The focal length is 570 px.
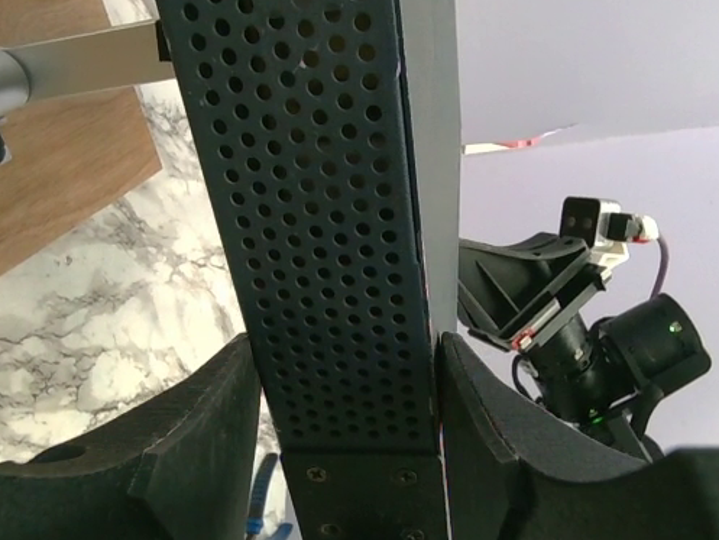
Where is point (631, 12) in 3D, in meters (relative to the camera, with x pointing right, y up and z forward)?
(0.320, 0.303, 0.654)

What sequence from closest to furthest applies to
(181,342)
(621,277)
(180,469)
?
(180,469)
(181,342)
(621,277)

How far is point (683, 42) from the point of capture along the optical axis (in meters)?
0.69

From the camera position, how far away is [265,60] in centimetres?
10.1

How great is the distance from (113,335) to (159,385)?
0.263ft

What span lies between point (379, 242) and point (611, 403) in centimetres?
39.8

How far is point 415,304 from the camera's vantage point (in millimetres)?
120

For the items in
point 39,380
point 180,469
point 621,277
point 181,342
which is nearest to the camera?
point 180,469

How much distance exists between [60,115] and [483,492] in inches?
18.08

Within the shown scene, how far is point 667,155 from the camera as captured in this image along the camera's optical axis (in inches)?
33.23

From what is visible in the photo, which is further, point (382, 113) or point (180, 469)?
point (382, 113)

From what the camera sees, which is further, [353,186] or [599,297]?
[599,297]

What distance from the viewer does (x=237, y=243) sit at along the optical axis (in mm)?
122

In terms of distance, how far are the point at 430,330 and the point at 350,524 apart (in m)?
0.07

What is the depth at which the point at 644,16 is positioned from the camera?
0.66m

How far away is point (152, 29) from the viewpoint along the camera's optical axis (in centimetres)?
30.3

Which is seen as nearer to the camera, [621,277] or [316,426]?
[316,426]

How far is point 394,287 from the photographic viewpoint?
11.9cm

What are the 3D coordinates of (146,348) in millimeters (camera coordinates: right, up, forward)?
(-200, -74, 537)

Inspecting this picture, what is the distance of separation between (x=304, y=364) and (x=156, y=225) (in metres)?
0.48

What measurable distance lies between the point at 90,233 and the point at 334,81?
1.438 ft

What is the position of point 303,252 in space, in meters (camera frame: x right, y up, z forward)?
(-0.012, 0.004, 0.120)

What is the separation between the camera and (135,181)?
20.45 inches
